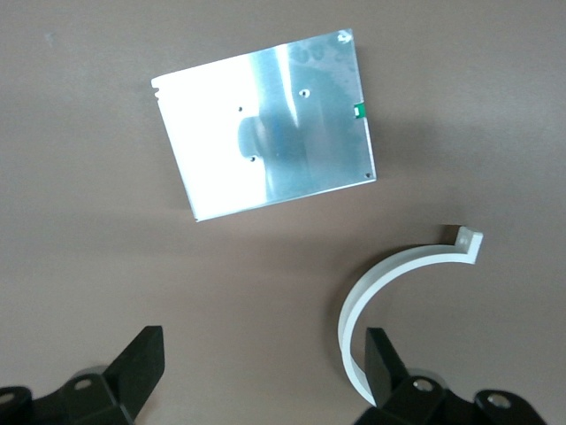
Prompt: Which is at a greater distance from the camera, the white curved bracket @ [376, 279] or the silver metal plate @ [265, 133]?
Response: The white curved bracket is farther.

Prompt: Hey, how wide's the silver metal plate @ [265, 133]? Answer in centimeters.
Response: I'd estimate 12.9 centimeters.

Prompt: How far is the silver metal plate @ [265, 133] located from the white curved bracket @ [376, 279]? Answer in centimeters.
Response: Roughly 14.4 centimeters in a straight line.

